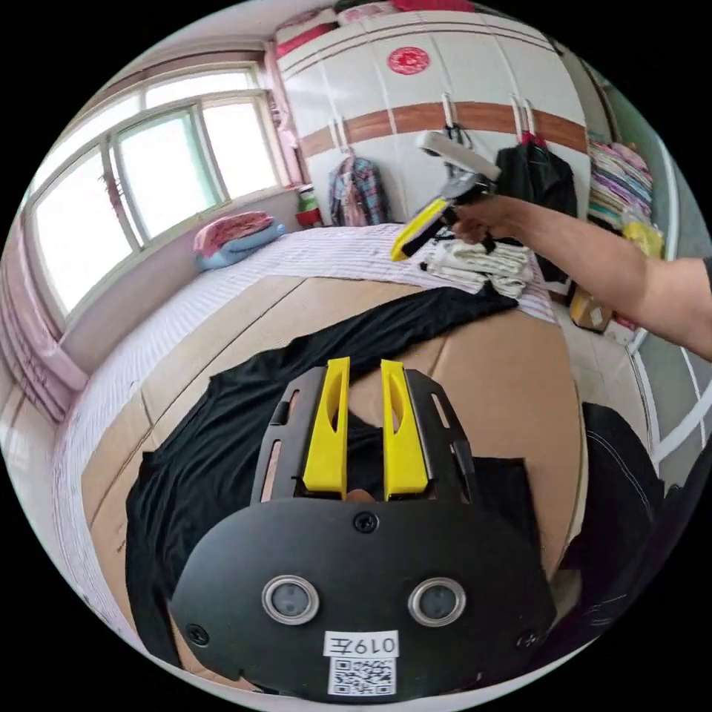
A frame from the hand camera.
- For this image, determine the depth of point (345,238). Report lengths in metres.
= 1.31
- How far from the camera would you say point (446,531) is? Report lengths in metres.
= 0.04
- Compute the depth of point (355,228) in camera coordinates. Report lengths in metres.
= 1.48
- which of point (386,212) and point (498,480) does the camera see from farther away
= point (386,212)
